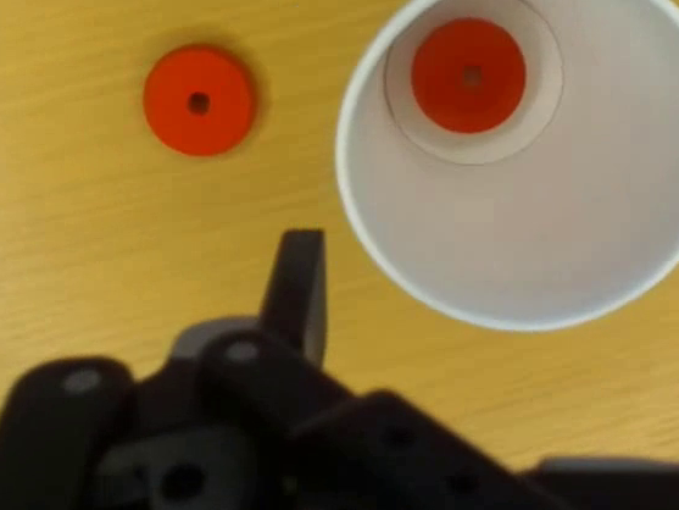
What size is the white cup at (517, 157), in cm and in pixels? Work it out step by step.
True size ≈ 8.7 cm
Opposite edges: (395, 280), (672, 3)
Size in the image = √((672 − 395)² + (280 − 3)²) = 392 px
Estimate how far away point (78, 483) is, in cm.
9.0
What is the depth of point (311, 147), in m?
0.309
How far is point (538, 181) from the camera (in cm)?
27.7
